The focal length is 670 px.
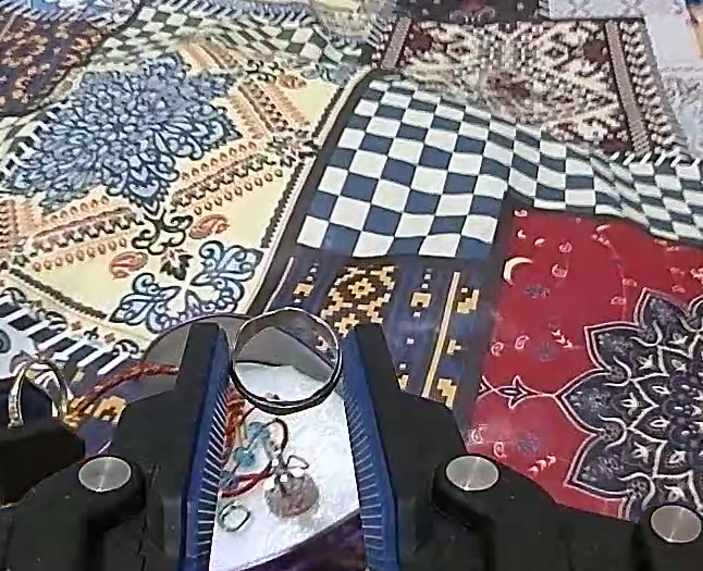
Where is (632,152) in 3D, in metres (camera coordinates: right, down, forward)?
(0.173, -0.075, 0.380)

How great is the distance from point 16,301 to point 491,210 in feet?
0.691

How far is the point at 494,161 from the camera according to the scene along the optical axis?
12.55 inches

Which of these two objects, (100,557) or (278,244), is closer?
(100,557)

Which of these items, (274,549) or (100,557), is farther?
(274,549)

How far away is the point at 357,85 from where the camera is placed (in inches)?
14.19

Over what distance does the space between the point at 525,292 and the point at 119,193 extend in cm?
18.8

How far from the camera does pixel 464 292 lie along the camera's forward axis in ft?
0.854

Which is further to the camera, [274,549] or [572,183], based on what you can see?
[572,183]

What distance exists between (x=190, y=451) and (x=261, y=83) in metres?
0.301

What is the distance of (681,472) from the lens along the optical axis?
198 mm

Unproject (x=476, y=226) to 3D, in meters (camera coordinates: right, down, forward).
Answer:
(0.053, -0.024, 0.285)

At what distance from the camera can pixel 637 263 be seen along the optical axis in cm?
26.6

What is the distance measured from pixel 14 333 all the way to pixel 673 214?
317 mm

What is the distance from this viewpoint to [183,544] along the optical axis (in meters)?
0.076

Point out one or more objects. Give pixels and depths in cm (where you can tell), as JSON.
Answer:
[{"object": "silver bangle ring", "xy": [284, 355]}, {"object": "box", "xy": [284, 537], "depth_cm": 17.7}]

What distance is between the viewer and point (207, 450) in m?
0.091

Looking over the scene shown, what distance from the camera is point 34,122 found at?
36.6 cm
